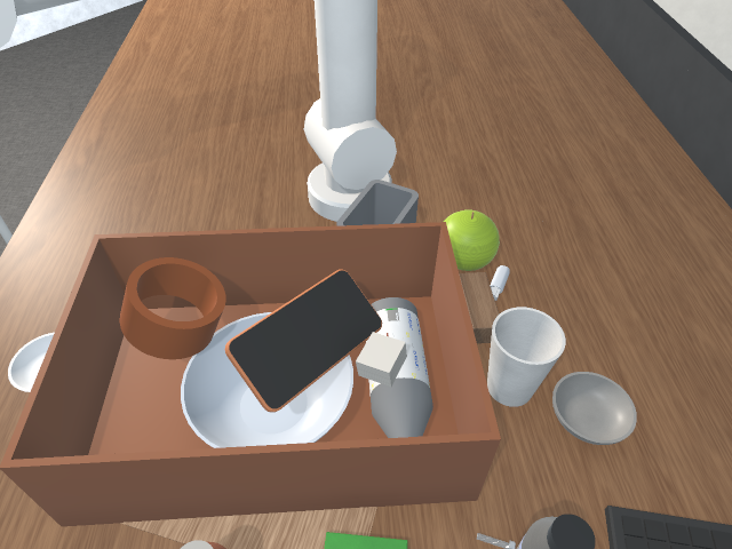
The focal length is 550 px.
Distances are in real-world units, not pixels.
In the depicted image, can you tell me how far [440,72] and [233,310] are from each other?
2.315 ft

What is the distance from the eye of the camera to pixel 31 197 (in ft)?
7.274

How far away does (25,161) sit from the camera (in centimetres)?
238.5

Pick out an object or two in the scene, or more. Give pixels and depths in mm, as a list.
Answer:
- block (479,304): 648 mm
- cup (525,343): 587 mm
- phone (303,340): 527 mm

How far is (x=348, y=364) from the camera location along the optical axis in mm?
559

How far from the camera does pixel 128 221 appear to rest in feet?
2.591

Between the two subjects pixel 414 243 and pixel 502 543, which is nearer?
pixel 502 543

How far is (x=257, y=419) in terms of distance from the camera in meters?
0.567

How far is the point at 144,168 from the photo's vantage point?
0.878 meters

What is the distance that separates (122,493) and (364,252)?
1.096ft

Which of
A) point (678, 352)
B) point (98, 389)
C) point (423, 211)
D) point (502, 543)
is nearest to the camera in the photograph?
point (502, 543)

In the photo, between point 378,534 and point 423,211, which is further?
point 423,211

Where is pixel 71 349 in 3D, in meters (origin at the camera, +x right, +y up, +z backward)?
(-0.276, -0.070, -0.517)

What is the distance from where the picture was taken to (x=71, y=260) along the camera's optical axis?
2.409 ft

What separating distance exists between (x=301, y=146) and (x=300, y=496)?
0.603 meters

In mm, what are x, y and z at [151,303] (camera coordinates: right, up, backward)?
(-259, -35, -666)

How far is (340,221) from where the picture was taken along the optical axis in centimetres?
67.0

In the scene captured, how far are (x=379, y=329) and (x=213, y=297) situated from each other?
175mm
